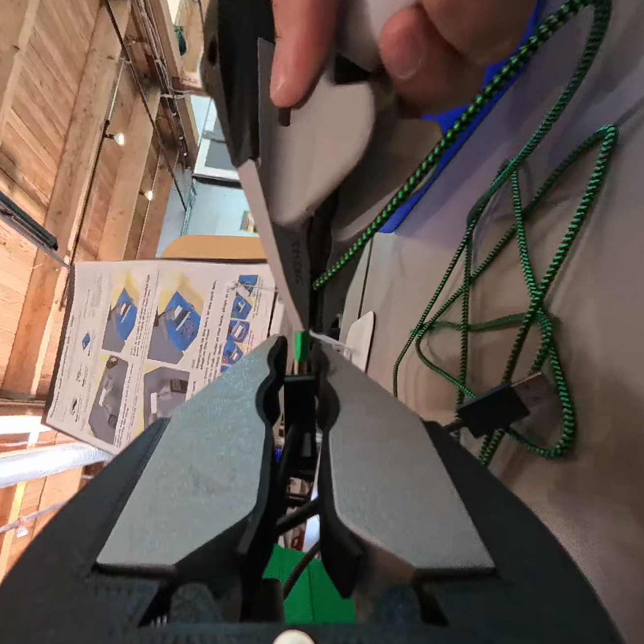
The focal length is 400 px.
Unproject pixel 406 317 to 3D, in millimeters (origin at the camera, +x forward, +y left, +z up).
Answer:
(385, -77, 0)

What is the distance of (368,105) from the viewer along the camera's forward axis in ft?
0.410

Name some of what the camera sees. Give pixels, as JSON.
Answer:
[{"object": "green plug", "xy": [302, 345]}]

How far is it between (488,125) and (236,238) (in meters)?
0.313

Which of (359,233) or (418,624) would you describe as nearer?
(418,624)

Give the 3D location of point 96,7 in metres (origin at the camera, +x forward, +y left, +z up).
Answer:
(4.682, 2.459, 3.295)

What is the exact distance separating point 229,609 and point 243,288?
44.4 centimetres

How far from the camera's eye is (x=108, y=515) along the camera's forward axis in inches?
2.56

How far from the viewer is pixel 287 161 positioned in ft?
0.502

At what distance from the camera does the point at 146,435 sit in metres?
0.084

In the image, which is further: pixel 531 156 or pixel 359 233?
pixel 531 156

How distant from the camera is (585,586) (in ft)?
0.192

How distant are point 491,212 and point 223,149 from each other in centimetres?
90.0

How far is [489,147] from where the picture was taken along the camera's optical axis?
0.293m

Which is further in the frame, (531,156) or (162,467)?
(531,156)

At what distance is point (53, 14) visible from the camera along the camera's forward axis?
13.079 feet

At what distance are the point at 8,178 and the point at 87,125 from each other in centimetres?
122.8

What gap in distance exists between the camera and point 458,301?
278mm
